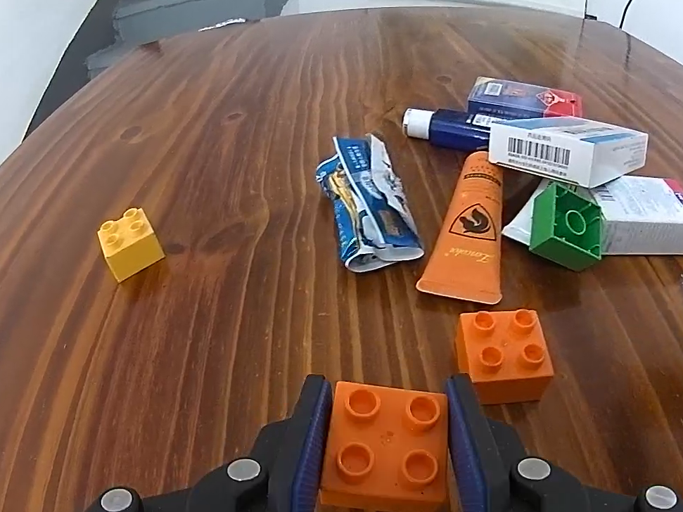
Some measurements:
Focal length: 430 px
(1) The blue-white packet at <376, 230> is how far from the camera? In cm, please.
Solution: 19.2
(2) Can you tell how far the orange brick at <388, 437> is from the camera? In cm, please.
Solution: 10.2
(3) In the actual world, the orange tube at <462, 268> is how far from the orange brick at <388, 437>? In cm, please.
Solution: 10.5
